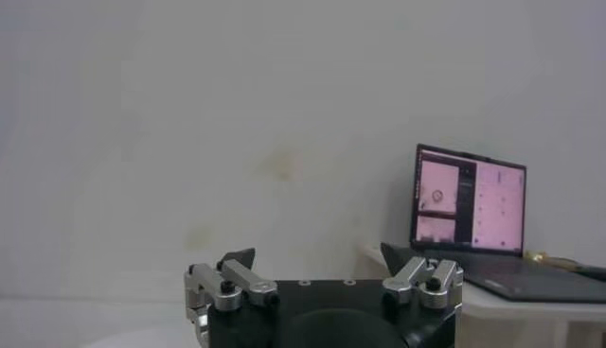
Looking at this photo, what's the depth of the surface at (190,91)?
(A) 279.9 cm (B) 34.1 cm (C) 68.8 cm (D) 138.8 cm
(C) 68.8 cm
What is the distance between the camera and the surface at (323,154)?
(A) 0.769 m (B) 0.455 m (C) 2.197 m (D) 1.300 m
(A) 0.769 m
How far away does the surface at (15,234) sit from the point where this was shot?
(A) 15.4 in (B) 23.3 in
(B) 23.3 in
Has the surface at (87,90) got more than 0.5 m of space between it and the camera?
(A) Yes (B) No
(A) Yes
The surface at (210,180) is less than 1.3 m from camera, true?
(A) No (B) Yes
(B) Yes
